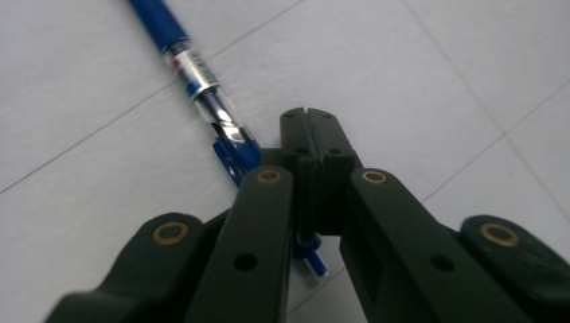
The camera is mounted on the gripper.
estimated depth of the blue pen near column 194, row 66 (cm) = 10.5
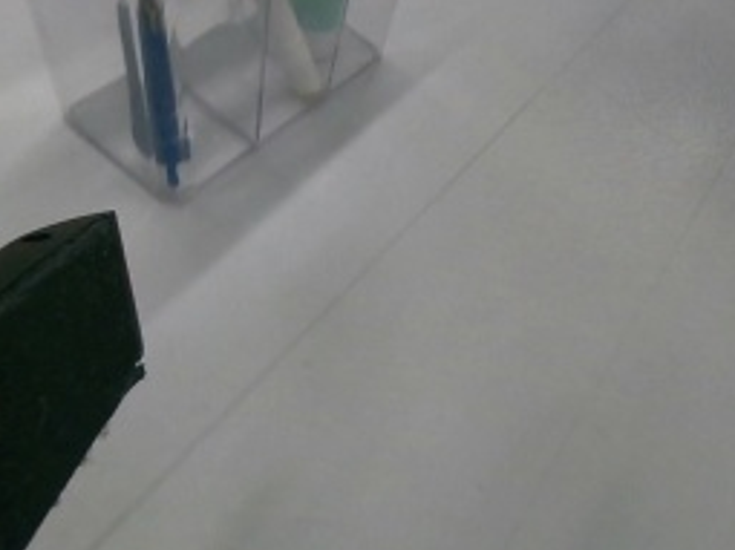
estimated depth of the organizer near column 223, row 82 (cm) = 20.6
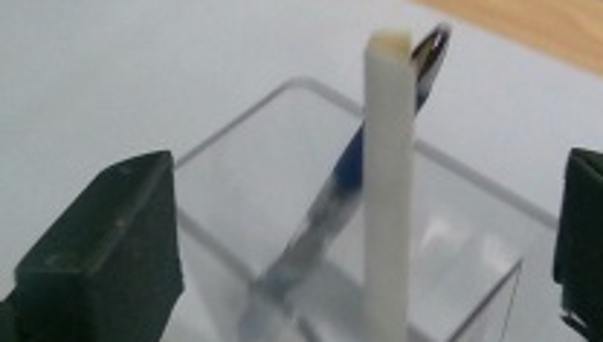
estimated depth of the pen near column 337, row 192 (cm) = 19.0
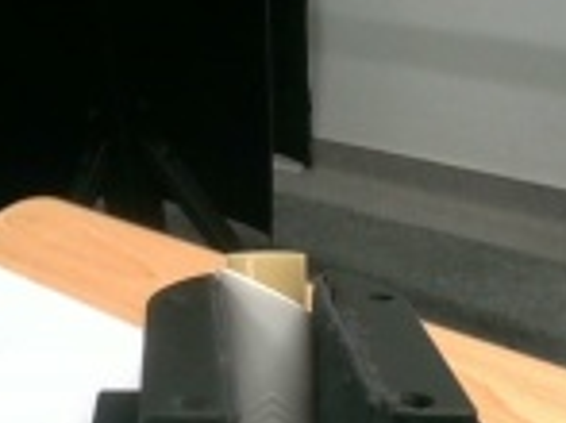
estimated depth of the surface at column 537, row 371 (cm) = 39.4
